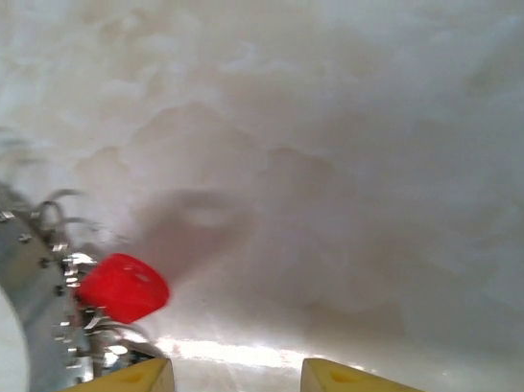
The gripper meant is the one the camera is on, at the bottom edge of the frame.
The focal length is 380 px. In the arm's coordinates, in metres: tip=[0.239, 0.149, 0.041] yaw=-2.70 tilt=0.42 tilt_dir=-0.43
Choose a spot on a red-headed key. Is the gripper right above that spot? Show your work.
Red-headed key: pixel (123, 285)
Going straight down, the gripper lands at: (264, 327)
Error right in the picture ≈ -0.044 m
Error up in the picture ≈ 0.015 m
Picture right, in the arm's axes = (cos(yaw), sin(yaw)) = (cos(-2.70), sin(-2.70)) = (-0.904, -0.427)
Picture up, in the arm's axes = (-sin(yaw), cos(yaw)) = (0.427, -0.904)
Move = error right * picture right + error up * picture up = -0.044 * (-0.904, -0.427) + 0.015 * (0.427, -0.904) = (0.046, 0.005) m
New position = tip + move = (0.239, 0.149) + (0.046, 0.005) = (0.285, 0.154) m
Length of the move = sqrt(0.046^2 + 0.005^2) = 0.046 m
Lined up (within 0.02 m)? 0.046 >= 0.02, so no
